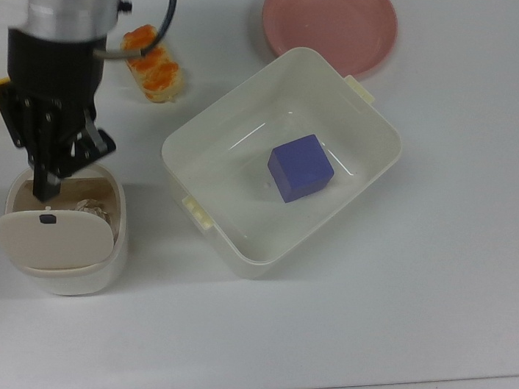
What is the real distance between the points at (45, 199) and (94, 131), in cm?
10.5
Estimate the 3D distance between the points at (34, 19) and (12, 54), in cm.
5.1
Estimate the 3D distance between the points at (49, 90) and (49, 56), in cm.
2.9
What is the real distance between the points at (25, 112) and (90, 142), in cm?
6.2
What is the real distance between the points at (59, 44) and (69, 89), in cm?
3.5
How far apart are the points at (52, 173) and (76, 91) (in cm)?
10.0
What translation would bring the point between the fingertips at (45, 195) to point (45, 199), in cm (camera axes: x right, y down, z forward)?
0.1, 0.3, -0.9
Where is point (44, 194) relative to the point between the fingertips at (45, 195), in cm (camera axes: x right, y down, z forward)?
0.2, -0.2, -1.4
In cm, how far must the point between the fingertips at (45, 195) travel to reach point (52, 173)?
4.1
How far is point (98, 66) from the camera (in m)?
0.506
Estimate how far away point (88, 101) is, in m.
0.516
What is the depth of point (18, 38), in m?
0.478
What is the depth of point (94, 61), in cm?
50.0
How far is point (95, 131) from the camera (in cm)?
52.5
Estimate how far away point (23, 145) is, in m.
0.572
